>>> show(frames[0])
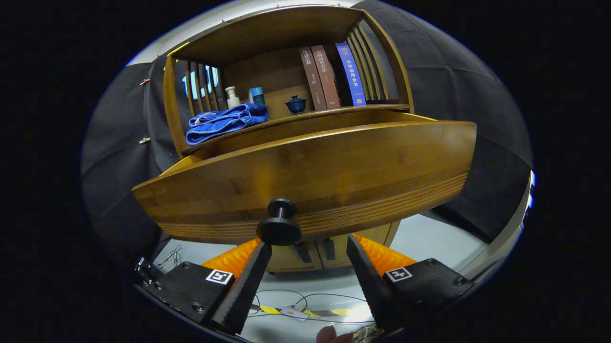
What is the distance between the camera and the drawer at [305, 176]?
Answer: about 11.7 cm
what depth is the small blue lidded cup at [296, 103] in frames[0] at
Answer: about 44.6 cm
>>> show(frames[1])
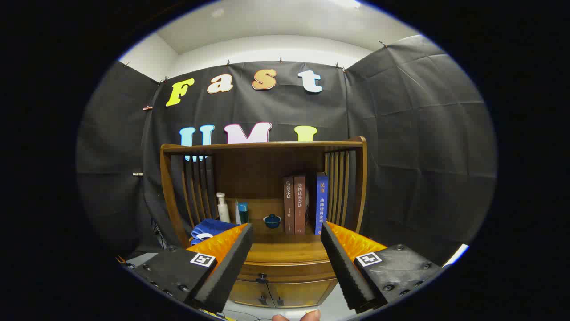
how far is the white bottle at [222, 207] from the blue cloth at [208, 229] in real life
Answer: about 14.3 cm
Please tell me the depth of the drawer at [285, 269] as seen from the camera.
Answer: about 31.9 cm
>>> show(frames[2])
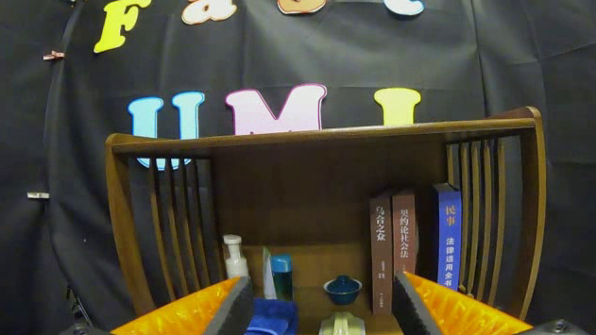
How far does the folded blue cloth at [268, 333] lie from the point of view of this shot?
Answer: about 39.4 cm
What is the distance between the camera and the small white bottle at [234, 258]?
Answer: about 57.0 cm
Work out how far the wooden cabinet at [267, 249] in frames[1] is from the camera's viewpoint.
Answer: about 40.3 cm
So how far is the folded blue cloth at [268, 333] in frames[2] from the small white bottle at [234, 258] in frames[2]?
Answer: about 20.7 cm
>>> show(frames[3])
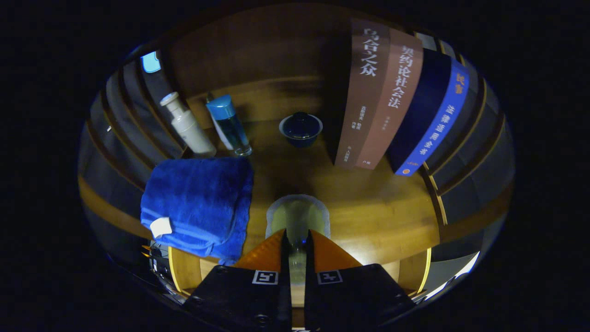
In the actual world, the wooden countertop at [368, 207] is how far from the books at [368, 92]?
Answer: about 17.9 cm
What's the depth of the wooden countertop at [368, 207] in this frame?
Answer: about 20.6 cm
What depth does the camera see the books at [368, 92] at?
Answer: about 12.2 cm
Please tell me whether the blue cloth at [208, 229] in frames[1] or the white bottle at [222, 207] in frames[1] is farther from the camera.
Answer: the white bottle
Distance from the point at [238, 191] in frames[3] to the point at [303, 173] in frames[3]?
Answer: about 10.9 cm
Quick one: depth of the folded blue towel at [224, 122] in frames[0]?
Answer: about 26.6 cm
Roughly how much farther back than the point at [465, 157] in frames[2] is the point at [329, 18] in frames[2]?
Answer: about 50.2 cm
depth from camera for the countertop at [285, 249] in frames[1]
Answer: about 40.6 cm
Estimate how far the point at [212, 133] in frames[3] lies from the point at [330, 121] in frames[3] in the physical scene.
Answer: about 29.8 cm
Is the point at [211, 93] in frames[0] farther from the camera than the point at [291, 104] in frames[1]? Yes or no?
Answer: no
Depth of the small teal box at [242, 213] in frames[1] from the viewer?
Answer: about 53.3 cm
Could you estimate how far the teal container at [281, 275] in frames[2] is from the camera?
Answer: about 55.5 cm
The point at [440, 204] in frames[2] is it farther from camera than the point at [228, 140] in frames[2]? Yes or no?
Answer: yes
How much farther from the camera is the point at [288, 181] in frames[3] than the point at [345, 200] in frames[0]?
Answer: 11.3 cm
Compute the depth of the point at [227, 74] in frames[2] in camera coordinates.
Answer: about 105.2 cm
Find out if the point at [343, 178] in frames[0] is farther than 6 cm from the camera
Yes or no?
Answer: yes
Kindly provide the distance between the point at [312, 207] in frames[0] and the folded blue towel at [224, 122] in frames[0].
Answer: about 27.3 cm
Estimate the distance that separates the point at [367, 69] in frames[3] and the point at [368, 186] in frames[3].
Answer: about 19.5 cm
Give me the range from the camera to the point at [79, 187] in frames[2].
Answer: about 104.1 cm
